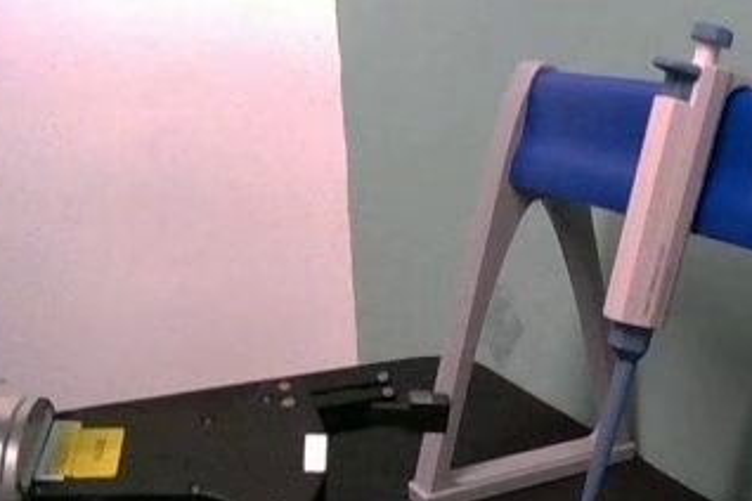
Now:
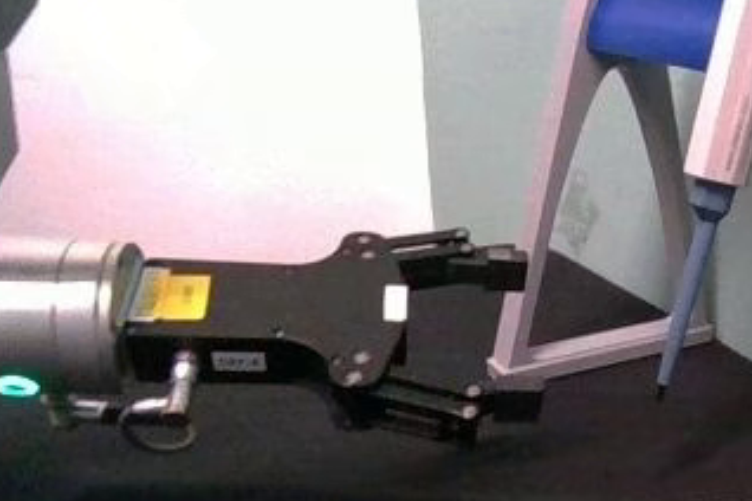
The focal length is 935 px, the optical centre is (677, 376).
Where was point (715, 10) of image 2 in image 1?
[633, 160]
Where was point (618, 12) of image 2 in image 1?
[540, 151]
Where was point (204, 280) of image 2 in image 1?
[117, 433]
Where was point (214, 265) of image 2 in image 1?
[126, 414]
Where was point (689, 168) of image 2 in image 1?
[609, 308]
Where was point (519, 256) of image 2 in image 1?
[440, 399]
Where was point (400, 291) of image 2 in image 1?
[320, 441]
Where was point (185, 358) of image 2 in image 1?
out of view
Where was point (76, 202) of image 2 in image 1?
out of view
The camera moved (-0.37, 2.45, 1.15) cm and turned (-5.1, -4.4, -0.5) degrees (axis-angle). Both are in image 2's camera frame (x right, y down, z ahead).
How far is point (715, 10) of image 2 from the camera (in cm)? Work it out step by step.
Same point in image 1: (633, 160)
Lens distortion: small
Without the rotation = (633, 160) rotated by (5.1, 4.4, 0.5) degrees = (707, 70)
Disparity in y = 70 - 10 = 60 px
Pixels from centre = 70 - 376 = -306 px
Depth = (focal length · move down - pixels from centre · move ahead) / disparity = (935 · 2.45 - (-306) · 1.15) / 60 = (2290.75 - (-351.9)) / 60 = 2642.65 / 60 = 44.0 cm
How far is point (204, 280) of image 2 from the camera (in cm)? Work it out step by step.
Same point in image 1: (117, 433)
Lens distortion: small
Without the rotation = (117, 433) rotated by (5.1, 4.4, 0.5) degrees = (211, 345)
Disparity in y = 345 - 280 = 65 px
Pixels from centre = 345 - 376 = -31 px
Depth = (focal length · move down - pixels from centre · move ahead) / disparity = (935 · 2.45 - (-31) · 1.15) / 65 = (2290.75 - (-35.65)) / 65 = 2326.4 / 65 = 35.8 cm
